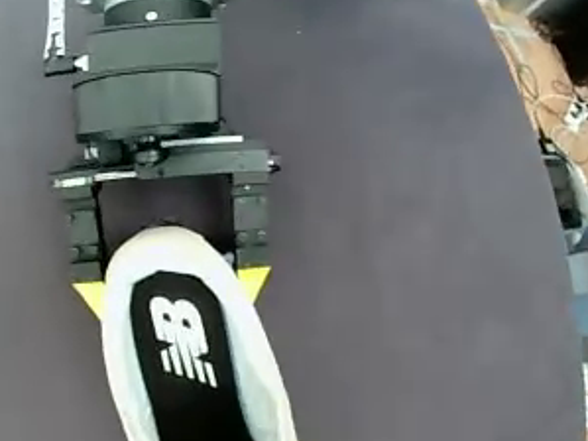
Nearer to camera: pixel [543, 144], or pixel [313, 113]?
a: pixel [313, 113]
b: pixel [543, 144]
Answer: a: pixel [313, 113]
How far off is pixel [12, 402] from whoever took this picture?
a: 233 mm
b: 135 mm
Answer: a: 233 mm
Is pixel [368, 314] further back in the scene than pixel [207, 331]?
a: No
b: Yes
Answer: b: Yes
